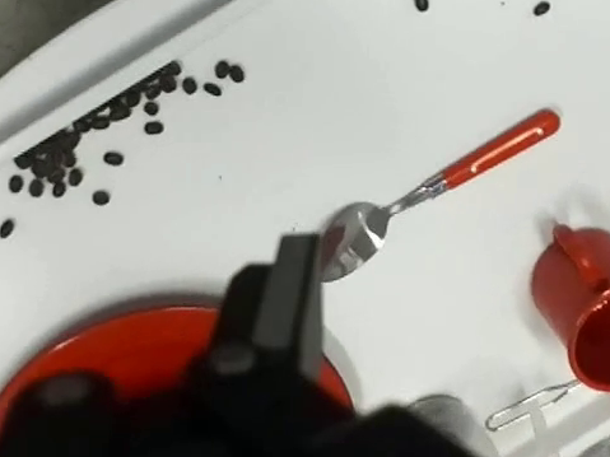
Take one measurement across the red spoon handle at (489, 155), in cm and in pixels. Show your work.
Actual span: about 8.7 cm
Opposite edges: (445, 182), (556, 116)
Span in pixels = sqrt((556 - 445)^2 + (182 - 116)^2) = 129 px
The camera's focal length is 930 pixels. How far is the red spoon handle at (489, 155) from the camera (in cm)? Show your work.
Depth = focal length * actual span / span in pixels = 930 * 8.7 / 129 = 62.7 cm
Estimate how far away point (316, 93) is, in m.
0.578
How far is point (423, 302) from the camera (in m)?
0.665
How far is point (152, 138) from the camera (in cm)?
56.4
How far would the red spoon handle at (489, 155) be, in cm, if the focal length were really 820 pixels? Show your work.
Depth = focal length * actual span / span in pixels = 820 * 8.7 / 129 = 55.3 cm
